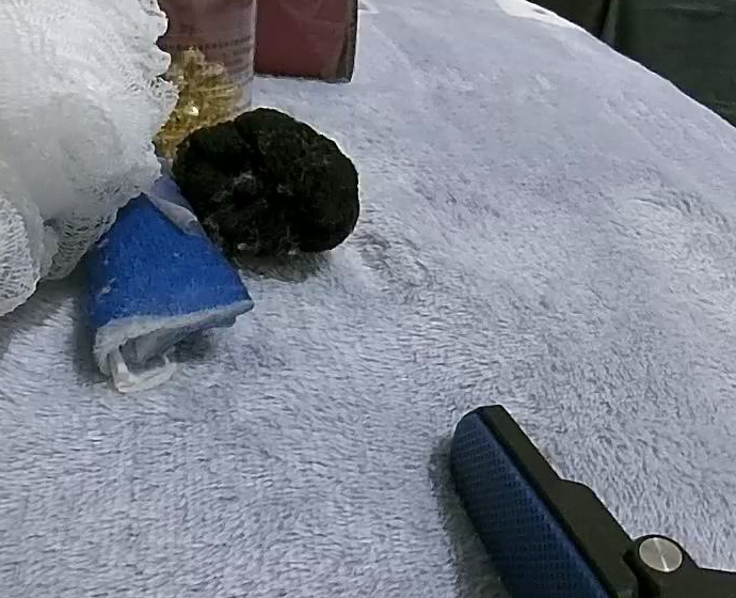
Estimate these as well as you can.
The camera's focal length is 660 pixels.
At which pixel can you see a fleece blanket, and how far away, in mm?
(557, 226), 192 millimeters
Give the 3D distance separating the blue cloth roll near (162, 285) and pixel (378, 420). Answer in mm.
47 millimeters
